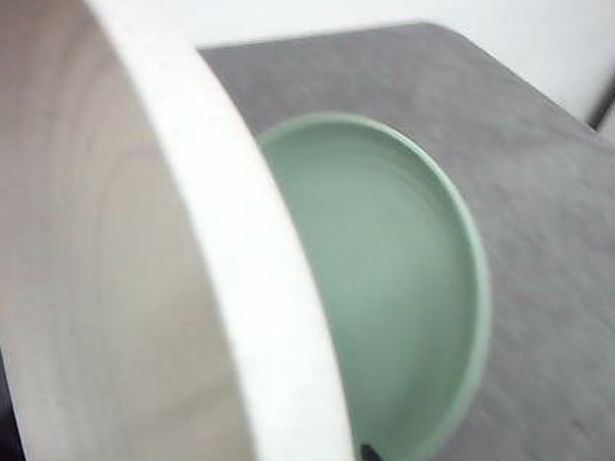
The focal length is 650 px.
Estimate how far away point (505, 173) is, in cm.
67.4
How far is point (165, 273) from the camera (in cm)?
17.1
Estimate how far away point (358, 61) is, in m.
0.76
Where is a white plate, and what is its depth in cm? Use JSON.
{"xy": [170, 356], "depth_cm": 18.2}
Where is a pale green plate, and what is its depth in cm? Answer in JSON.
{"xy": [387, 229], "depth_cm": 34.8}
